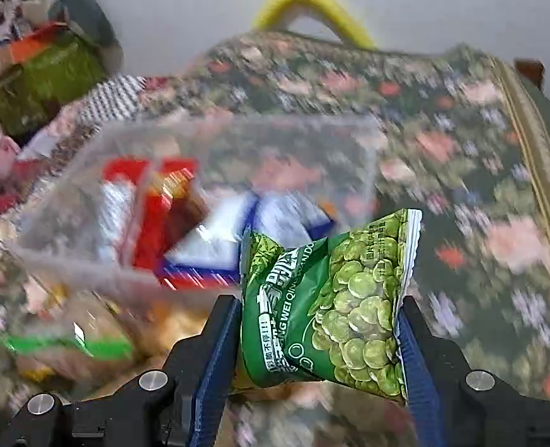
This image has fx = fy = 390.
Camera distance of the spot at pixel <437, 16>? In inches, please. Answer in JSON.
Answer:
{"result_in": 46.2}
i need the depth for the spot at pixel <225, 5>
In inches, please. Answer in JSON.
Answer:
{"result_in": 53.5}
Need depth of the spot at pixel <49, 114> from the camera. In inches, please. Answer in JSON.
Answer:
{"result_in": 45.7}
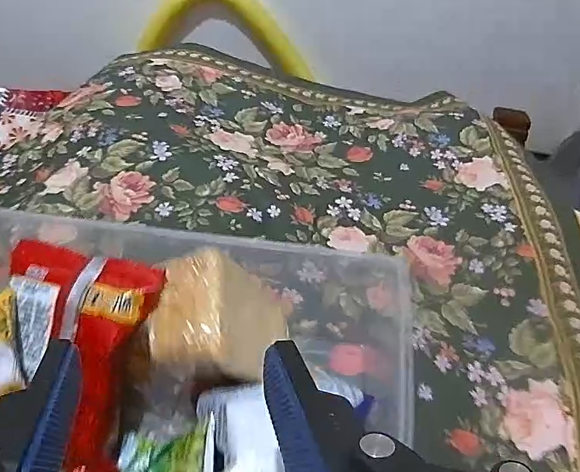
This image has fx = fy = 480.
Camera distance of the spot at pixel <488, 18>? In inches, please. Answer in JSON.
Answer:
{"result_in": 48.6}
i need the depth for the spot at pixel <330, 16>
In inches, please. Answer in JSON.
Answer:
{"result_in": 50.5}
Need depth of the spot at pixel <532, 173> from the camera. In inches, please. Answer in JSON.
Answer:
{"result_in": 18.5}
